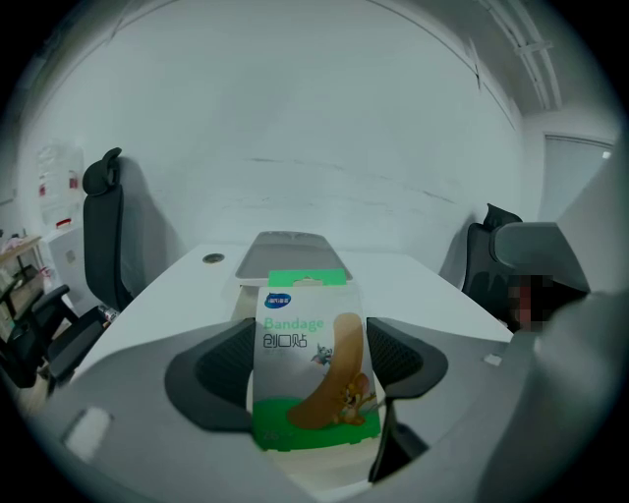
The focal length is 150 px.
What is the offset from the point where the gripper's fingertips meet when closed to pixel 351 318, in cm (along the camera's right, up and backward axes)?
(1.6, 0.8, 2.0)

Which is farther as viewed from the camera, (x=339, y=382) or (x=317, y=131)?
(x=317, y=131)

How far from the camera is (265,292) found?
0.097 metres

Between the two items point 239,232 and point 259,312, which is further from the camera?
point 239,232

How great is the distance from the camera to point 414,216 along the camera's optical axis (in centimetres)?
60.4

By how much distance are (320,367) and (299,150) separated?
0.544 m

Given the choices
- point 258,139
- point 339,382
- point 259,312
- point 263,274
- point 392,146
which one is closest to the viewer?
point 339,382

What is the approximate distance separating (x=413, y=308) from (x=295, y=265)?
0.298m

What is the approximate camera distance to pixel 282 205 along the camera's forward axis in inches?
19.71

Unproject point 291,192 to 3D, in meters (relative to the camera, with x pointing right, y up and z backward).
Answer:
(-0.080, 0.197, -0.488)

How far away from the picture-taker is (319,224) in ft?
1.797

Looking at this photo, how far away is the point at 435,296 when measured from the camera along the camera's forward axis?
0.350 meters

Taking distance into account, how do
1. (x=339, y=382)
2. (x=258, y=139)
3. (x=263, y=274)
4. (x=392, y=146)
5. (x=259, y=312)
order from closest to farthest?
(x=339, y=382)
(x=259, y=312)
(x=263, y=274)
(x=258, y=139)
(x=392, y=146)

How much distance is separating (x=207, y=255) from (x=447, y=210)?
1108mm

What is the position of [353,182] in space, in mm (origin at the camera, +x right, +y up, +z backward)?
(142, 246, -508)

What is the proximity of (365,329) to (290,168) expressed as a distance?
50.5cm

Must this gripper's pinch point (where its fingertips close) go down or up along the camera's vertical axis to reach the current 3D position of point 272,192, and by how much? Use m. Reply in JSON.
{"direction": "up", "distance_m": 0.248}

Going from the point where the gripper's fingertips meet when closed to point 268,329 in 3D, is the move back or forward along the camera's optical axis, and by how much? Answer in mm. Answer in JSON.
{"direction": "back", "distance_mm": 28}

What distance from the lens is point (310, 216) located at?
0.531m

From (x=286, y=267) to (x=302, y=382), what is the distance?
0.652ft

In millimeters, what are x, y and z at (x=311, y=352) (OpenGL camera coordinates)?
(-2, -60, -76)

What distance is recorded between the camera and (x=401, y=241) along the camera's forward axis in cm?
63.9

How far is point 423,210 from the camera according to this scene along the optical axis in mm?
601

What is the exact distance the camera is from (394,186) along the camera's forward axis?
53.7 cm

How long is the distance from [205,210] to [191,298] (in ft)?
1.122

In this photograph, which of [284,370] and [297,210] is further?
[297,210]

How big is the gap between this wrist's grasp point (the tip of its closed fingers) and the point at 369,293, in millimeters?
280
